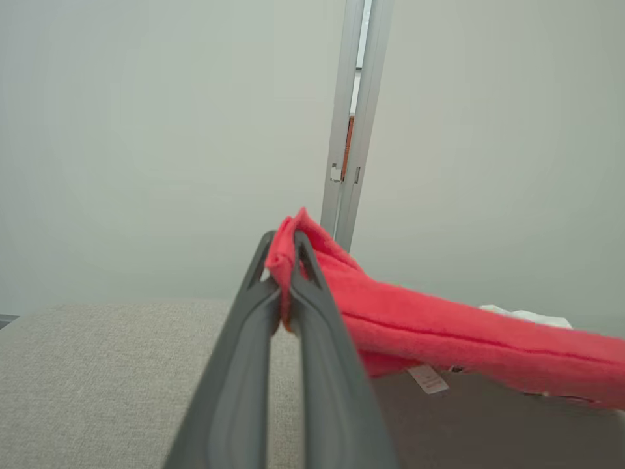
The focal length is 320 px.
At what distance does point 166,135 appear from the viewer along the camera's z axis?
23.09 inches

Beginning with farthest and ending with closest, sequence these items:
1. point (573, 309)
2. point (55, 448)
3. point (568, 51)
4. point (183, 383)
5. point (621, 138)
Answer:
point (573, 309) > point (621, 138) > point (568, 51) > point (183, 383) > point (55, 448)

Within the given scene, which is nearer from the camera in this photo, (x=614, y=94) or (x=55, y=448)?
(x=55, y=448)

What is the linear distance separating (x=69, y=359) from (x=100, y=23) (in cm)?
55.6

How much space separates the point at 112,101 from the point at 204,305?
44.2 centimetres

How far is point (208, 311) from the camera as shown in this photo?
388mm

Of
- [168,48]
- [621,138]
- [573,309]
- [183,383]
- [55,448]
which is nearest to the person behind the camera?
[55,448]

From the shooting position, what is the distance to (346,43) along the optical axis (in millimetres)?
563

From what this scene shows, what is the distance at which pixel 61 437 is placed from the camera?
0.717ft

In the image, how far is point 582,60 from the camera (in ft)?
2.022

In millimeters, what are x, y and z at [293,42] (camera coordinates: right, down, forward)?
(-32, -340, 551)

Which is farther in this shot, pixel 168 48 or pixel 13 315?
pixel 13 315

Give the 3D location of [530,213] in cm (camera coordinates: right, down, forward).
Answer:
(46.4, -4.6, 73.0)

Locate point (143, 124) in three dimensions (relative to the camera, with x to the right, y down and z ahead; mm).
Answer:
(-323, -213, 573)

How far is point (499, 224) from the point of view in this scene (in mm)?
734

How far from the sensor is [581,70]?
622 mm

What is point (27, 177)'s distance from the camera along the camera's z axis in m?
0.584

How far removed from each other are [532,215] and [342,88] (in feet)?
1.624

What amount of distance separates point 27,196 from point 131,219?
22.9cm

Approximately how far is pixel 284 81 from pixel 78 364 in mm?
531

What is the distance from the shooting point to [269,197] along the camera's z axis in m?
0.658

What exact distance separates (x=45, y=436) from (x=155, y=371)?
0.093m
